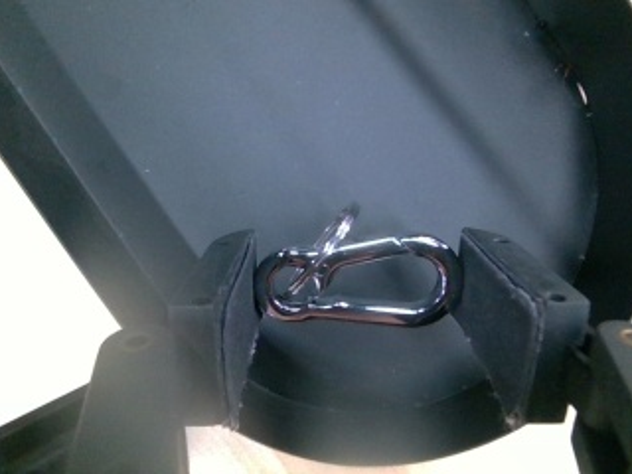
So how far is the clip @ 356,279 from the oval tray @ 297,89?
0.063 m
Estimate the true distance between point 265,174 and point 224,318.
0.074 m
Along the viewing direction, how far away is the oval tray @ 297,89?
0.136 m
